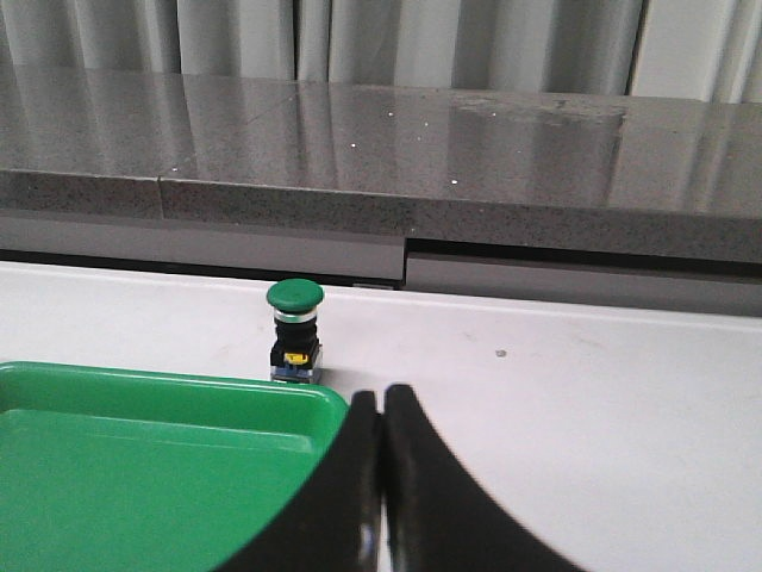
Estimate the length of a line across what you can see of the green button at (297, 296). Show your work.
True size ≈ 3.7 cm
Edges: (267, 296), (323, 296)
Size in the image = 323 − 267 = 56 px
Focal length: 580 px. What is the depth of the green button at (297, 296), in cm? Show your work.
Depth = focal length × true size ÷ size in the image = 580 × 3.7 ÷ 56 = 38.3 cm
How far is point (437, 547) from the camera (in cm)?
6.4
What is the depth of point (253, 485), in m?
0.338
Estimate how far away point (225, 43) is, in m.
1.015
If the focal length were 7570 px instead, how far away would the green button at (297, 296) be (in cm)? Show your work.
Depth = focal length × true size ÷ size in the image = 7570 × 3.7 ÷ 56 = 500.2 cm
